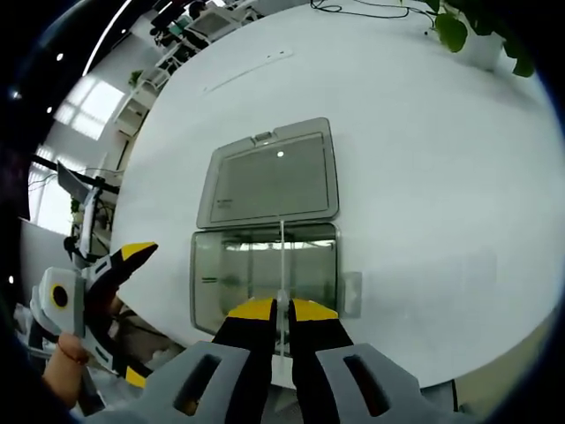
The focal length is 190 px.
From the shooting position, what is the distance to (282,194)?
0.625ft

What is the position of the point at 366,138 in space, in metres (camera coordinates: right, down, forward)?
(0.098, -0.091, 0.190)

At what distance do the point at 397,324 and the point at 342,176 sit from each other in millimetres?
167

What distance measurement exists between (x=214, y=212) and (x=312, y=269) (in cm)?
13.4

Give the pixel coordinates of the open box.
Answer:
[205,265]

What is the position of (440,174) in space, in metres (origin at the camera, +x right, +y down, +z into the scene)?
(0.170, -0.045, 0.145)

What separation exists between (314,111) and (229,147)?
0.417ft

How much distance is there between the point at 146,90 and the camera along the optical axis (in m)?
2.120

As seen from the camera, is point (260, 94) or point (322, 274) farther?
point (260, 94)

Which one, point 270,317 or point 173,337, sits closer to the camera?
point 270,317

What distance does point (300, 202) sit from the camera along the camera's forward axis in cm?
17.8

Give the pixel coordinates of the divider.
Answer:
(282, 256)

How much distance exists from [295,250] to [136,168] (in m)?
0.631

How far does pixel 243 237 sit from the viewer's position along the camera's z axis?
0.214m

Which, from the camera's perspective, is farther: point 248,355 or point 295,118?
point 295,118

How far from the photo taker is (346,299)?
12.4 cm

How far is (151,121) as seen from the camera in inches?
22.14

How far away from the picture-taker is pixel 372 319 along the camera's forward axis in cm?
14.6

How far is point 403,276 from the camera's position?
144 mm
